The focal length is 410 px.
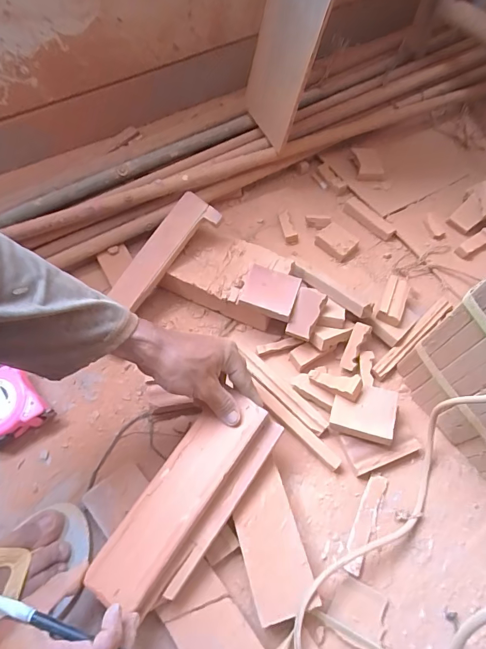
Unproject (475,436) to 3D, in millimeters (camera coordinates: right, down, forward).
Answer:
(259, 124, 457)

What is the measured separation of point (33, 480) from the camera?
1.578ft

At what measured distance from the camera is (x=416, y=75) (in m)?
0.797

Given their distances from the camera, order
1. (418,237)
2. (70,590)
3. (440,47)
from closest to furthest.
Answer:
(70,590)
(418,237)
(440,47)

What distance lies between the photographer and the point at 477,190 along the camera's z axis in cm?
65.5

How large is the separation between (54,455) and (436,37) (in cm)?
101.7

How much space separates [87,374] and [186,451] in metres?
0.198

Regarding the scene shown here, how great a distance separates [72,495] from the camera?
47.3 cm

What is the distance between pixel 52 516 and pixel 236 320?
0.321m

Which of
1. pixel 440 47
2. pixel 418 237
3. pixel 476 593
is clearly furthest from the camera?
pixel 440 47

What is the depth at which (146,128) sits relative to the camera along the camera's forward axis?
0.774 m

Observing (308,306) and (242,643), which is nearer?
(242,643)

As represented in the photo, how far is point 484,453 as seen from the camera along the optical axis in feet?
1.511

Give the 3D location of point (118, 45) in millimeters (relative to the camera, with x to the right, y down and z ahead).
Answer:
(-204, -457, 676)

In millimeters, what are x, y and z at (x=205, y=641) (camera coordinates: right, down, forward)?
(-36, 302, 392)

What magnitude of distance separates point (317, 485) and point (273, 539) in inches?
3.49

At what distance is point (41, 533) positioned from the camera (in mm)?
429

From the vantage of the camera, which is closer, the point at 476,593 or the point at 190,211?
the point at 476,593

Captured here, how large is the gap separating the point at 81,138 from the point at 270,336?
19.85 inches

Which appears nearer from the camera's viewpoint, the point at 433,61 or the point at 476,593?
the point at 476,593

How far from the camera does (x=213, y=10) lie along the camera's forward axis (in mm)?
722

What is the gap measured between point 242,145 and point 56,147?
32.3 centimetres

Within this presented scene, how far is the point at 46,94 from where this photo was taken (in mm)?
651
